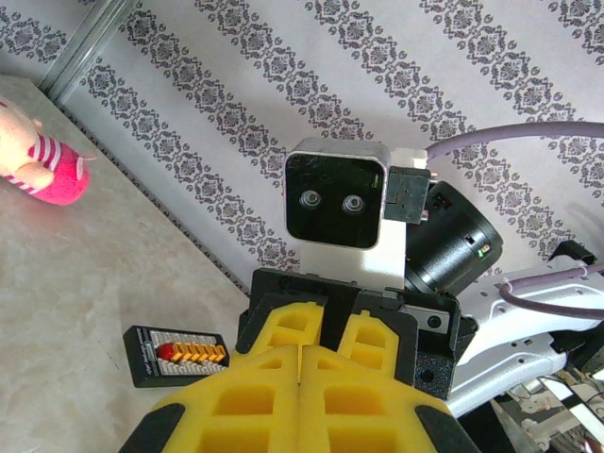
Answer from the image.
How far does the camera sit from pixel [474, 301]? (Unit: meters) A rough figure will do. Approximately 0.31m
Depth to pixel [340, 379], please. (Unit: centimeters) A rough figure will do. Approximately 7cm
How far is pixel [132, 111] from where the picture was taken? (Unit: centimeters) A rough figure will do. Approximately 74cm
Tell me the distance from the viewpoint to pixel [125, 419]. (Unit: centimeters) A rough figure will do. Approximately 35cm
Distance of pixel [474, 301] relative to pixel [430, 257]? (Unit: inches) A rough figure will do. Approximately 5in
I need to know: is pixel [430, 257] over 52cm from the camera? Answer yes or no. No
